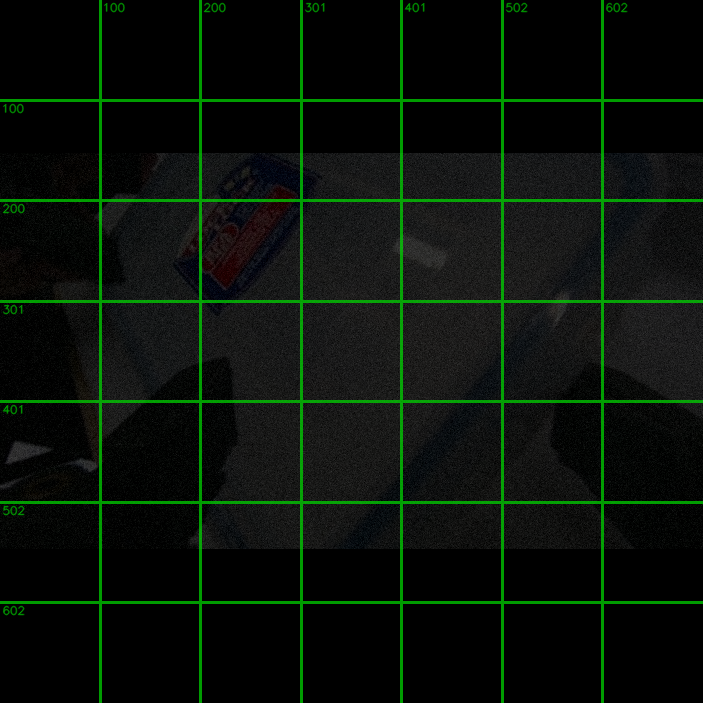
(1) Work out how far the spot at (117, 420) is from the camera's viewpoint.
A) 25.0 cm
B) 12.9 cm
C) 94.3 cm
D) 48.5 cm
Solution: A)
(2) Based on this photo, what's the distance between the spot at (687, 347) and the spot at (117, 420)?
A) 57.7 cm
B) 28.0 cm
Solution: B)
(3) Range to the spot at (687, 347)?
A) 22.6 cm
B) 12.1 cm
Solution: B)
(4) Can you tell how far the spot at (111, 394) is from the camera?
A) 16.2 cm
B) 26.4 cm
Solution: B)
